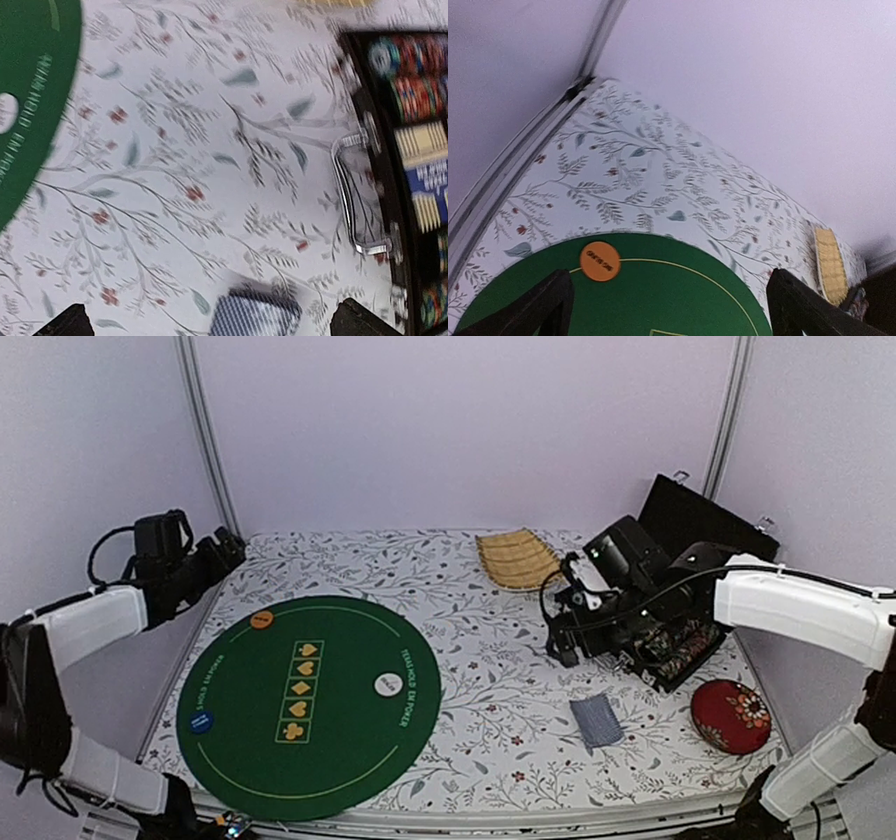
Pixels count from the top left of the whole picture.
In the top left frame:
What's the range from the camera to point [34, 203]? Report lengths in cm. 24.6 cm
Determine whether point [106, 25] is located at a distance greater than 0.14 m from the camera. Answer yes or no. yes
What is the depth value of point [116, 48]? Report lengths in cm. 27.1 cm
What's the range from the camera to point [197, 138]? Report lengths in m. 0.252 m
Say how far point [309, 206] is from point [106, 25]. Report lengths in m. 0.280 m
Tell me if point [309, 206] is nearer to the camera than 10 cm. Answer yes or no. no
